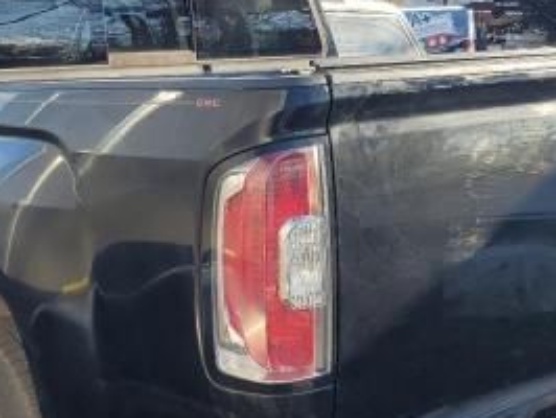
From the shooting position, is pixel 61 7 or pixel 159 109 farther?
pixel 61 7

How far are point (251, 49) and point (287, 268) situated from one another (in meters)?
2.49

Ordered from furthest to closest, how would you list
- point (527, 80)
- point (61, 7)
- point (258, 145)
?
point (61, 7) > point (527, 80) > point (258, 145)

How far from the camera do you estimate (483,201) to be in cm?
237

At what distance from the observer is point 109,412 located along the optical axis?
235cm

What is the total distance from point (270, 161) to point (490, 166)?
1.96ft

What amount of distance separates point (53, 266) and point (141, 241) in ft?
1.07

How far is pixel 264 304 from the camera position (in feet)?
6.80

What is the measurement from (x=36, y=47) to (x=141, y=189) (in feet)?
5.63

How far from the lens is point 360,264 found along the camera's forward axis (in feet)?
7.10

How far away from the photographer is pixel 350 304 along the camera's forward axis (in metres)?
2.16

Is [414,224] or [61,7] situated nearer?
[414,224]

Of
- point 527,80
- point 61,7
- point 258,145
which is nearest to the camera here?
point 258,145

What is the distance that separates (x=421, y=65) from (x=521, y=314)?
2.12ft

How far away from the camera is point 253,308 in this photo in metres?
2.08

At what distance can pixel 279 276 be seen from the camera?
6.77ft

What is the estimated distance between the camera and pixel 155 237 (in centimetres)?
221

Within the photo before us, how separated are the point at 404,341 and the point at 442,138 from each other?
45 centimetres

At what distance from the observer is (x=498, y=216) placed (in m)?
2.40

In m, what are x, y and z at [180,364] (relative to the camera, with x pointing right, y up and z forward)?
(-0.21, -0.33, 2.20)

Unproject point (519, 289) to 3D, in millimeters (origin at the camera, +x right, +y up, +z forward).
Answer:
(577, -193, 2471)

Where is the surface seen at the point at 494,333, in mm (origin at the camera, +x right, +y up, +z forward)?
(515, -296, 2452)
